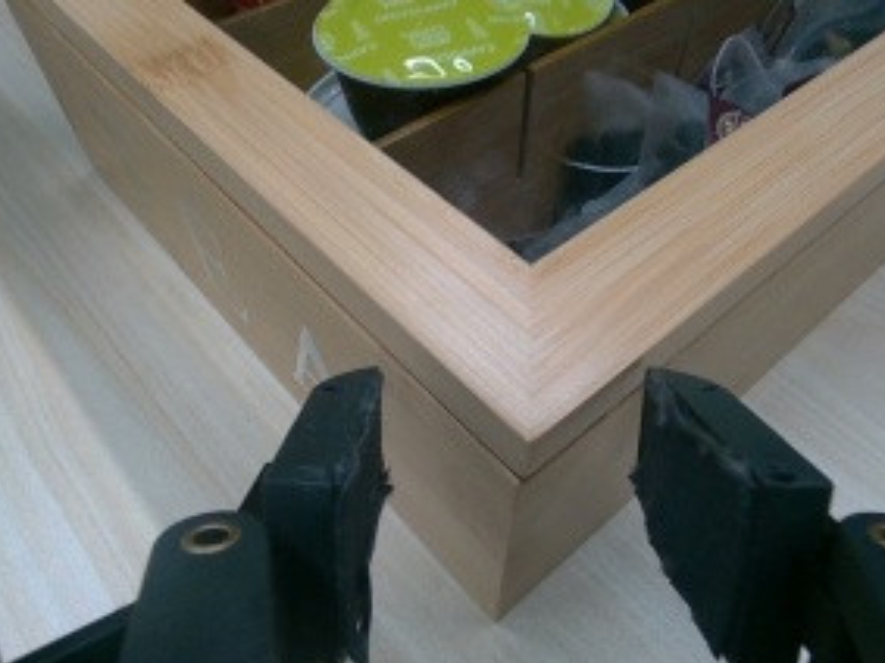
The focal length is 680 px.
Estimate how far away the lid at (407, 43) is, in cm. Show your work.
Real span ≈ 5.0 cm
Edges: (317, 43), (526, 43)
Span in the image = 526 − 317 = 209 px
Distance = focal length × real span ÷ span in the image = 680 × 5.0 ÷ 209 = 16.3 cm
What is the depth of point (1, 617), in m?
0.163
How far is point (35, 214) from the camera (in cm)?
24.8
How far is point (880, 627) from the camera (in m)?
0.056
